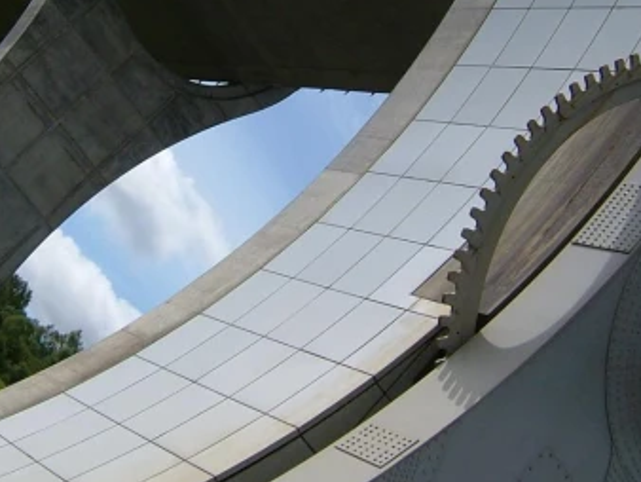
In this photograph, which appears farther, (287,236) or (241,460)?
(287,236)

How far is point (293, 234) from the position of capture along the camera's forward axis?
10.1 meters

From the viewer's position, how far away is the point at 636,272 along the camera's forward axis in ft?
25.0

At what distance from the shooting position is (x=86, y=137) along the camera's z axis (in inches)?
810

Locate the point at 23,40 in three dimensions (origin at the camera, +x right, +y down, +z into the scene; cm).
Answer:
(-582, -392, 1930)

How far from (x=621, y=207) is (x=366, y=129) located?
367 cm

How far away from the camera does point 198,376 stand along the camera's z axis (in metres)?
8.56

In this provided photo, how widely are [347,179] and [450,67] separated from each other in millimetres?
1725

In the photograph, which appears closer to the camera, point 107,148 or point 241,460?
point 241,460

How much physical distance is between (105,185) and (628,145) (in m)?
13.9

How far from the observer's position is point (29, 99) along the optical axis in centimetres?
1960

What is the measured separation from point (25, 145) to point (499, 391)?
1488 centimetres

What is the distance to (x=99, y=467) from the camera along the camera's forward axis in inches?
302

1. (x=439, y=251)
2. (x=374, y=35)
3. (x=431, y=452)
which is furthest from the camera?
(x=374, y=35)

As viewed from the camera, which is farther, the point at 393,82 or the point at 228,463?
the point at 393,82

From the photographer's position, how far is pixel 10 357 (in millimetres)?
62185

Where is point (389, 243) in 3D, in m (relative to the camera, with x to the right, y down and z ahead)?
(0.63, 0.02, 9.27)

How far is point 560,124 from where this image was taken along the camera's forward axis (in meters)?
6.98

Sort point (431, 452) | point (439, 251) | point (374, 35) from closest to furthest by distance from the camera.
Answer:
point (431, 452), point (439, 251), point (374, 35)

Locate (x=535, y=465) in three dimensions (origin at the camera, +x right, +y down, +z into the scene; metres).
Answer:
(1.53, 1.59, 7.38)

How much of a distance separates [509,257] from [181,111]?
14.2 m

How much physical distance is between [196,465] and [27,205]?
13967 mm

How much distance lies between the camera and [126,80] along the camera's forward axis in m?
21.0
